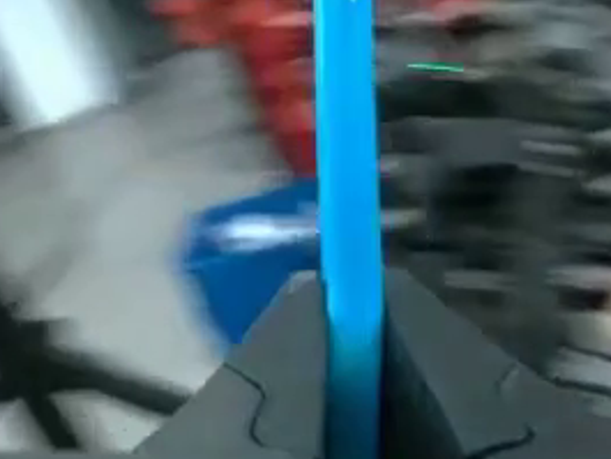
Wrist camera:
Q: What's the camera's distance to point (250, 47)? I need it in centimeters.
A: Its depth is about 248.9 cm.
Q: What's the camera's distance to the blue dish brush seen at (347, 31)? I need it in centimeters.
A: Its depth is about 8.4 cm.
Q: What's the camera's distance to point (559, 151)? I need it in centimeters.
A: Its depth is about 40.6 cm.
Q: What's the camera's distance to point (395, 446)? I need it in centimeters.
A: Its depth is about 8.4 cm.
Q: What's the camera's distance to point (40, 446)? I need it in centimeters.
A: Its depth is about 57.2 cm.
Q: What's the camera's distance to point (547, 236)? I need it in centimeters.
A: Its depth is about 40.9 cm.
